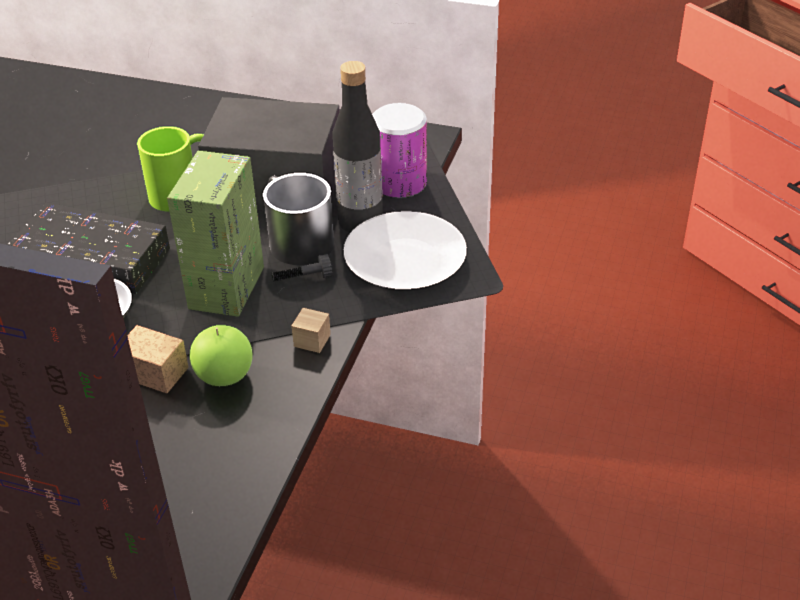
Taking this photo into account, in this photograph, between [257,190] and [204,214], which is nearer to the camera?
[204,214]

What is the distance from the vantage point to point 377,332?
2254 millimetres

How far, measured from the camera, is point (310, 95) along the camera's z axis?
1934 millimetres

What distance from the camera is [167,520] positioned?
0.892 metres

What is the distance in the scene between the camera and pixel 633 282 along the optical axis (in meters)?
2.757

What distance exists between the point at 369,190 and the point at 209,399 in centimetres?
35.4

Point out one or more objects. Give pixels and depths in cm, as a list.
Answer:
- box (97,241): 144.6 cm

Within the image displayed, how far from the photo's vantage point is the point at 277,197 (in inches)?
58.20

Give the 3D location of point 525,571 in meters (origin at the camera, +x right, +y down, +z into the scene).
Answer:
(0.234, 0.507, 2.145)

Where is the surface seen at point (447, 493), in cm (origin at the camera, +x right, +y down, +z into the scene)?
(9.5, 38.5, 228.7)

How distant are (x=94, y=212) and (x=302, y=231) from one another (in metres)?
0.284

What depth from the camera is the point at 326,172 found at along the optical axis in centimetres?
151.8

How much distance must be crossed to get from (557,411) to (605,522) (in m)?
0.300

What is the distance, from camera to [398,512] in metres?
2.254

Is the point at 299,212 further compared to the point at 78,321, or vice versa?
the point at 299,212

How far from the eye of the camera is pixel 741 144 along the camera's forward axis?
253.6cm

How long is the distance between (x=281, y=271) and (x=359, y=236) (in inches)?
4.66

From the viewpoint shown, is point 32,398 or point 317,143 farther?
point 317,143
